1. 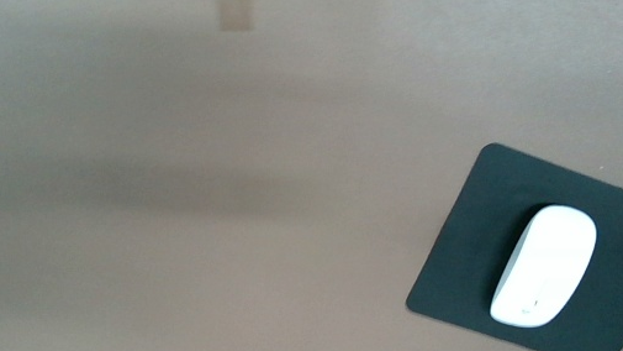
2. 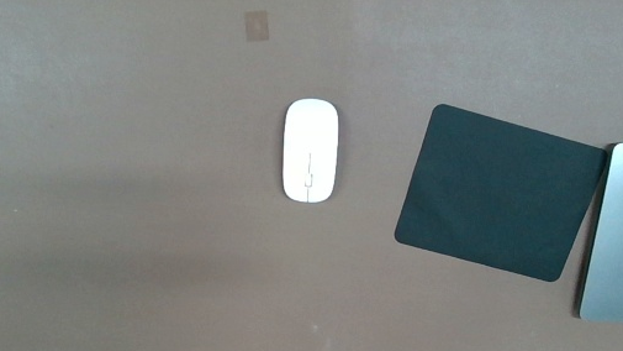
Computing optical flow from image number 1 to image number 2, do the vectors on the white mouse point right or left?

left

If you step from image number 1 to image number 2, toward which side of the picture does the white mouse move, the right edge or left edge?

left edge

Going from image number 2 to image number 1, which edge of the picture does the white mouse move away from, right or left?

left

